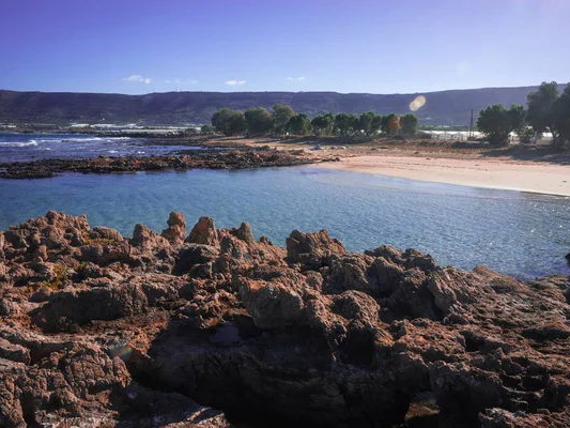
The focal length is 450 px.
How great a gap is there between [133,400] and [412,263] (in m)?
7.66

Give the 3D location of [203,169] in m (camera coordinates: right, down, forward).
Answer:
(-10.11, -5.52, 55.52)

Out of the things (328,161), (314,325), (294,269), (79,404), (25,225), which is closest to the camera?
(79,404)

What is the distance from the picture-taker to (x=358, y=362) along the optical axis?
7876 mm

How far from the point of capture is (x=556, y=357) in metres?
7.74

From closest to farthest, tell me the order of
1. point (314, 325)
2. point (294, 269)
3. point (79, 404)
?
point (79, 404) < point (314, 325) < point (294, 269)

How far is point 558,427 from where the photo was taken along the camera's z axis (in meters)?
6.02

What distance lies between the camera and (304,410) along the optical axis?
7.78m

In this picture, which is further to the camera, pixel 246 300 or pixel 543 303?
pixel 543 303

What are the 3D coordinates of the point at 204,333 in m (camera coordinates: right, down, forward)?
(-1.55, 2.30, 8.62)

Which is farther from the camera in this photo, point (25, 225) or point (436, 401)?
point (25, 225)

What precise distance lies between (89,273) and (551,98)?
6514 centimetres

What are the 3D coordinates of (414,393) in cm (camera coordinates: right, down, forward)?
(225, 312, 774)

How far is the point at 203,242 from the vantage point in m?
15.6

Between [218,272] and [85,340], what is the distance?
14.1ft

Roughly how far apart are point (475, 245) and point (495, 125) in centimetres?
5614

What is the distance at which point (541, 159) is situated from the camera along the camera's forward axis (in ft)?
171

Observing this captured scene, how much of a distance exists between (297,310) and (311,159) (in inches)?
2179

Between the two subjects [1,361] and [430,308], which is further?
[430,308]

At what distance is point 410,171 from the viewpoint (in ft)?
159

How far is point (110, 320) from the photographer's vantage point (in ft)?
29.5

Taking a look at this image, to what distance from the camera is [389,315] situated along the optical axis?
9.58m

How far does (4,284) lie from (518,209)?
95.3ft
